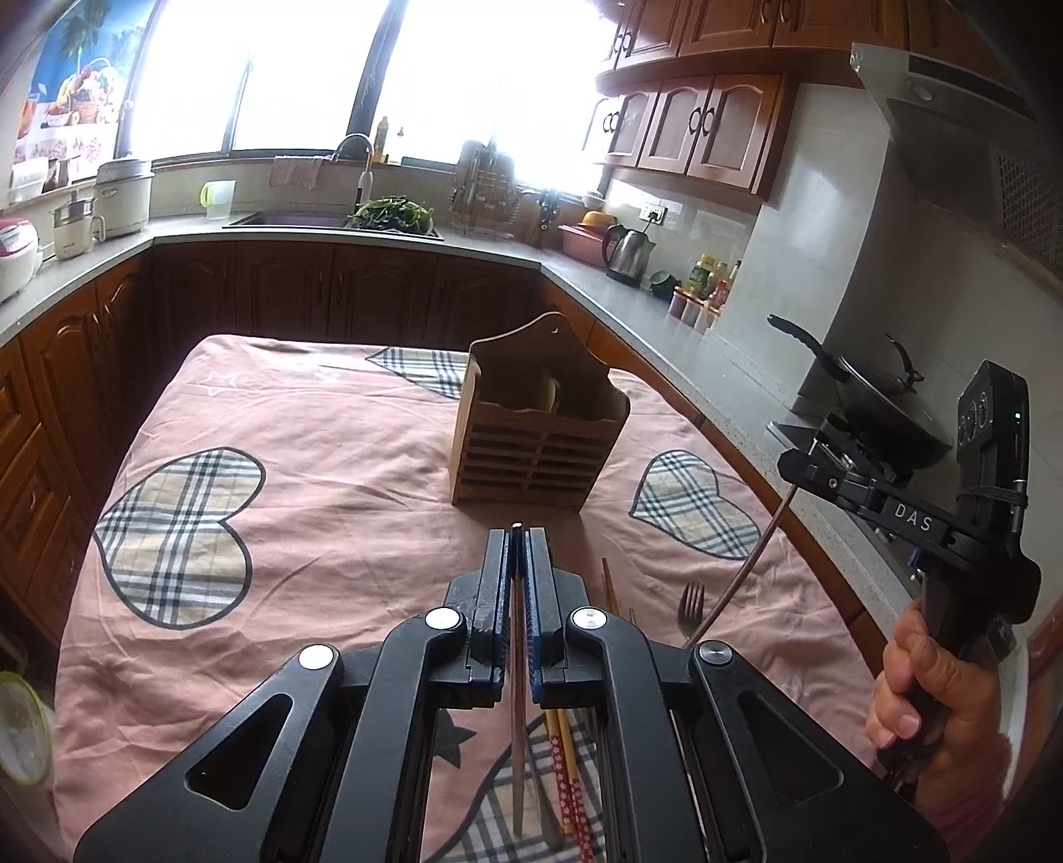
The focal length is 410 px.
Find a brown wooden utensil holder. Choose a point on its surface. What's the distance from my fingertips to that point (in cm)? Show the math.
Where the fingertips would meet: at (510, 542), depth ≈ 13.1 cm
Brown wooden utensil holder: at (535, 439), depth ≈ 36.4 cm
Ahead = object depth − fingertip depth = 36.4 − 13.1 = 23.3 cm
Right of the fingertips ≈ 2.2 cm
Down from the fingertips ≈ -3.2 cm
Straight-line distance = √(ahead² + right² + down²) = √(23.3² + 2.2² + (-3.2)²) = 23.6 cm
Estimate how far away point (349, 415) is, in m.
0.454
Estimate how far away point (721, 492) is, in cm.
51.4
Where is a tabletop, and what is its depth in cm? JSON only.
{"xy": [319, 477], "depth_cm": 36.5}
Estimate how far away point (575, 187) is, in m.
1.865
